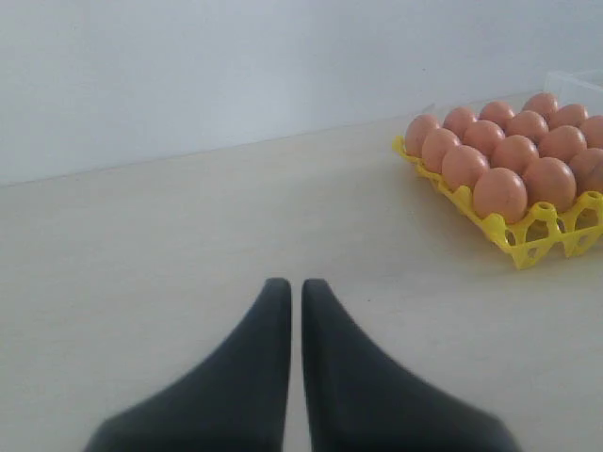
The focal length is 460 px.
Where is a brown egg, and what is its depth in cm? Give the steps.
Position in the image: (549, 181)
Edges: (545, 201), (555, 159)
Size in pixels = √((555 - 545)² + (201 - 159)²) = 43 px
True size ≈ 3.5 cm
Distance from the camera = focal length · true size / size in pixels = 460 · 3.5 / 43 = 37.4 cm
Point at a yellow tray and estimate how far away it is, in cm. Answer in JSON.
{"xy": [529, 239], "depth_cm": 37.9}
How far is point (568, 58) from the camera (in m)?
0.76
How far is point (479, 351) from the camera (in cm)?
32.5
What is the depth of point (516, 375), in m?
0.31
